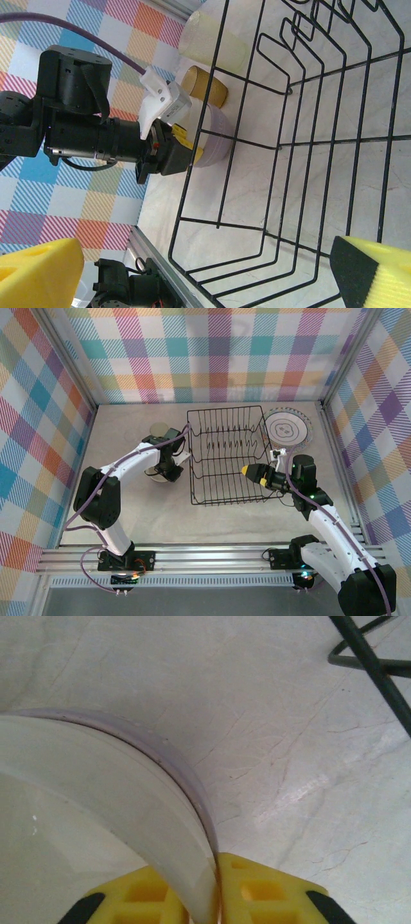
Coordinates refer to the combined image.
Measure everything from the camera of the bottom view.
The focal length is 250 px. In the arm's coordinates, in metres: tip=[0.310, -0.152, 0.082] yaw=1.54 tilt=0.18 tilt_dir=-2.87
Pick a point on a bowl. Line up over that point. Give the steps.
Bowl: pixel (84, 795)
Spot straight below the gripper: (208, 799)
Gap right in the picture ~ -0.024 m
Gap up in the picture ~ 0.039 m
Picture right, in the arm's axes = (cos(yaw), sin(yaw)) = (cos(1.54), sin(1.54)) = (0.031, 1.000)
Picture up, in the arm's axes = (-sin(yaw), cos(yaw)) = (-1.000, 0.031)
Move = gap right * picture right + gap up * picture up = -0.024 * (0.031, 1.000) + 0.039 * (-1.000, 0.031) = (-0.040, -0.023) m
New position = tip + move = (0.310, -0.152) + (-0.040, -0.023) = (0.270, -0.175) m
Length of the move = sqrt((-0.040)**2 + (-0.023)**2) = 0.046 m
Lined up already (within 0.02 m)? 0.046 >= 0.02, so no
